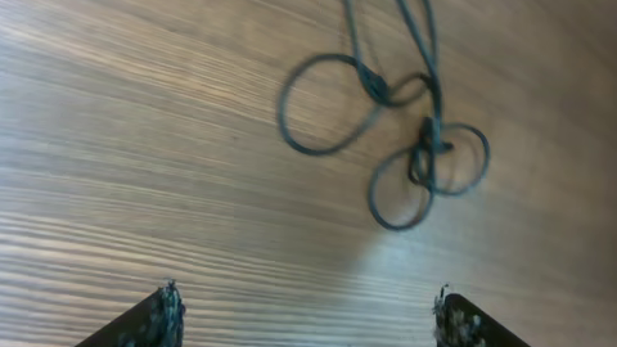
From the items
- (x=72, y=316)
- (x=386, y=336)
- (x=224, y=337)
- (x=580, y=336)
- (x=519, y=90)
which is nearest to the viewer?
(x=72, y=316)

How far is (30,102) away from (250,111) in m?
0.167

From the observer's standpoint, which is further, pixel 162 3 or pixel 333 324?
pixel 333 324

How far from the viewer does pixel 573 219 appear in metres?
0.621

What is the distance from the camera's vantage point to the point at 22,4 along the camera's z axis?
11.70 inches

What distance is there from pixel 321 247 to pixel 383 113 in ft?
0.514

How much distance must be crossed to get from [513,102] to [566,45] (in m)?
0.151

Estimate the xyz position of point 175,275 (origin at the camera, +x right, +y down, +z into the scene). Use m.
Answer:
(-0.112, 0.086, 0.355)

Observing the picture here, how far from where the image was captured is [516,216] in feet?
1.827

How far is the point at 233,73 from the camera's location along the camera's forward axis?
1.215ft

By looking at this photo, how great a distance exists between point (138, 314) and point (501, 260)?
556 millimetres

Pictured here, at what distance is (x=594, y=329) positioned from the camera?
2.153 feet

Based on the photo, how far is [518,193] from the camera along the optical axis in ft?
1.832

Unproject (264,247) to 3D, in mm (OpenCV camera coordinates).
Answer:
(-41, 69, 391)

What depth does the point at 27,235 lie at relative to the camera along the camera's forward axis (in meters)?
0.305

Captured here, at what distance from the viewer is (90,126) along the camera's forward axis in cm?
32.1

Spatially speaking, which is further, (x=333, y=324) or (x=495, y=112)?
(x=495, y=112)

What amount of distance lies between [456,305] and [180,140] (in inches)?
11.99

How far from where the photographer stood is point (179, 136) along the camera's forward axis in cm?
35.2

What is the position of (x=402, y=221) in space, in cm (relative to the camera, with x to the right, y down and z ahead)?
(10.6, 5.4, 46.6)

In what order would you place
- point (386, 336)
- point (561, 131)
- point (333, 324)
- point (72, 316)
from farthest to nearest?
point (561, 131) → point (386, 336) → point (333, 324) → point (72, 316)

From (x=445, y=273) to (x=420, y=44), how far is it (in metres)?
0.271

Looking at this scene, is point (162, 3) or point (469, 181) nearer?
point (162, 3)
